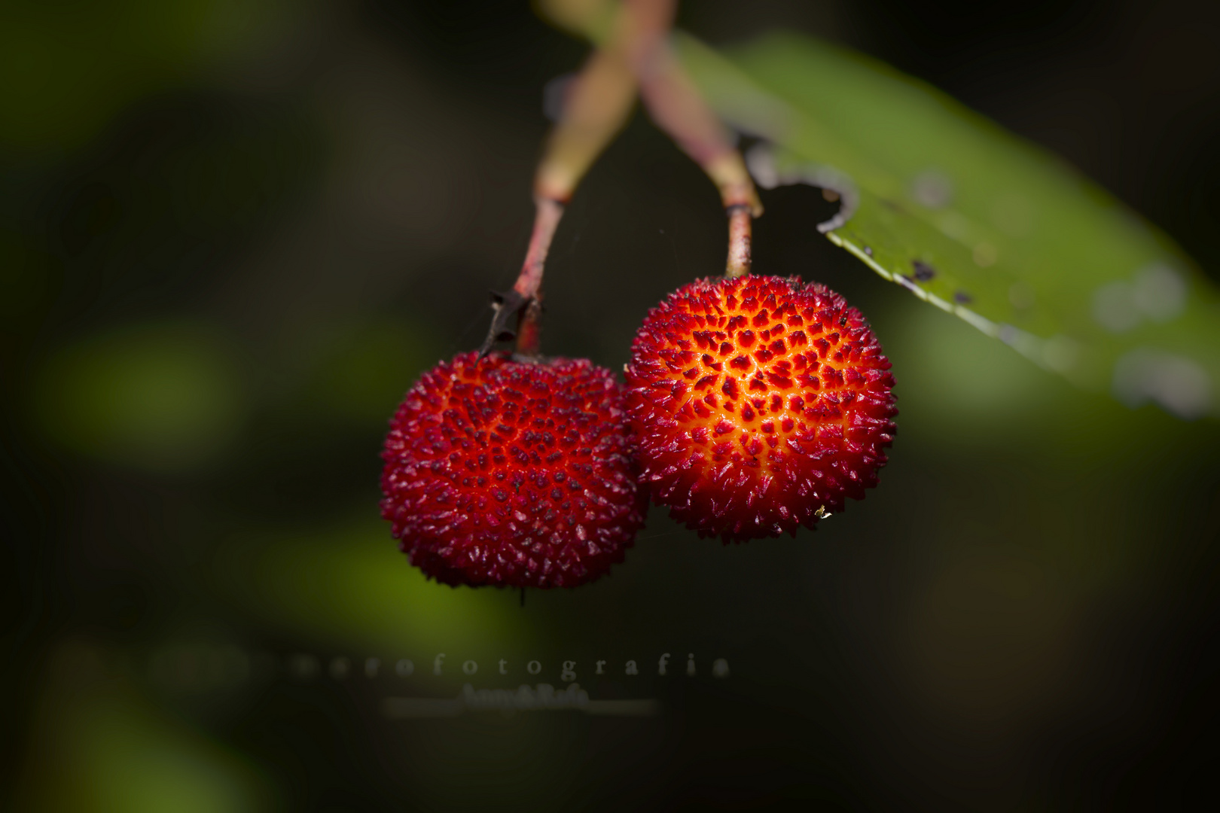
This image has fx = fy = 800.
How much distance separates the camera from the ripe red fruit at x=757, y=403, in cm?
The ripe red fruit at x=757, y=403 sits about 6 cm away.
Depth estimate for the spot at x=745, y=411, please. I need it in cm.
It's roughly 6 cm from the lens.
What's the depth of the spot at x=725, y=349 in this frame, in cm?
Looks like 6 cm.
